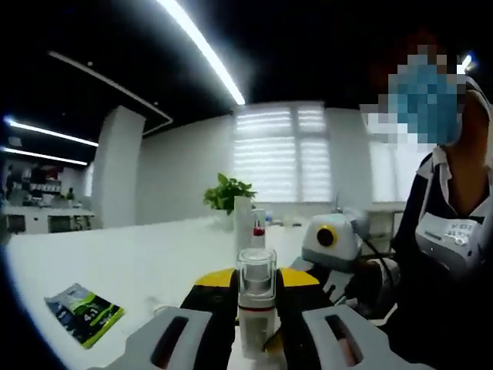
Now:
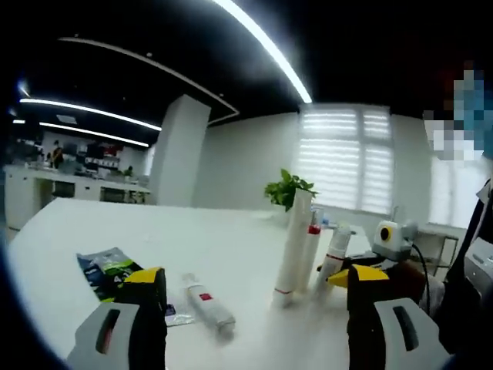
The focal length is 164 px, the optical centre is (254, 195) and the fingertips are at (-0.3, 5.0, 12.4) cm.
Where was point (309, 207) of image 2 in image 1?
[250, 212]
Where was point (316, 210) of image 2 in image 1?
[258, 213]
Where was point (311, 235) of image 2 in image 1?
[257, 237]
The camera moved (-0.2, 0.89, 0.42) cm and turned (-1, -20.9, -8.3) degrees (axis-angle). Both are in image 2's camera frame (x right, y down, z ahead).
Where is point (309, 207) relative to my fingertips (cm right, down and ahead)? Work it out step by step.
In image 1: (250, 212)
Lens distortion: small
With the camera's turn undone = (250, 212) rotated by (1, 20.9, 8.3) degrees = (309, 214)
Shift in y = 214 - 207 = 7 px, too small to triangulate
Depth by eye ≈ 23.6 cm
Right of the camera ≈ 8.3 cm
Down from the camera ≈ 1.9 cm
From the fingertips = (right, down, depth) - fingertips = (8.3, 1.9, 23.6) - (-0.3, 5.0, 12.4) = (8.6, -3.1, 11.2) cm
Is that point where the fingertips would close? no
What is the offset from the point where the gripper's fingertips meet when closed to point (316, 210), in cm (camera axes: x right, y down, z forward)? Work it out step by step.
In image 1: (258, 213)
Lens distortion: small
With the camera's turn undone = (258, 213) rotated by (1, 20.9, 8.3) degrees = (318, 216)
Shift in y = 216 - 210 = 6 px, too small to triangulate
Depth by eye ≈ 27.9 cm
Right of the camera ≈ 11.3 cm
Down from the camera ≈ 2.8 cm
From the fingertips = (right, down, depth) - fingertips = (11.3, 2.8, 27.9) - (-0.3, 5.0, 12.4) = (11.6, -2.2, 15.5) cm
Is that point where the fingertips would close? no
